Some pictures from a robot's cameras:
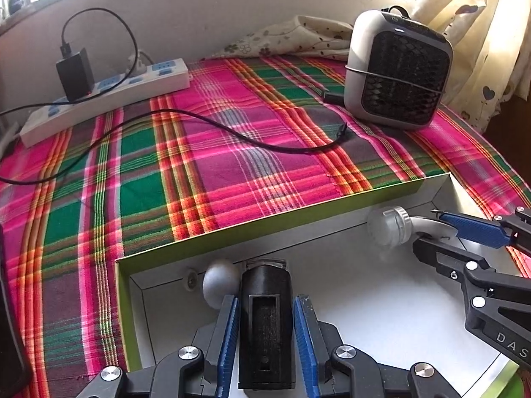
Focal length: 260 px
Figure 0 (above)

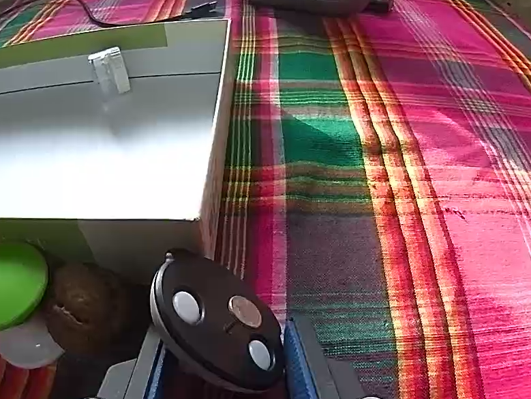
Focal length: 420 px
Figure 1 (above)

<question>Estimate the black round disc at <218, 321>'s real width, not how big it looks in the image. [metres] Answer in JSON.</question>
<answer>{"result_m": 0.043}</answer>
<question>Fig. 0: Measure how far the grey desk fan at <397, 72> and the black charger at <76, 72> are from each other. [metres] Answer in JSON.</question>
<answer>{"result_m": 0.372}</answer>
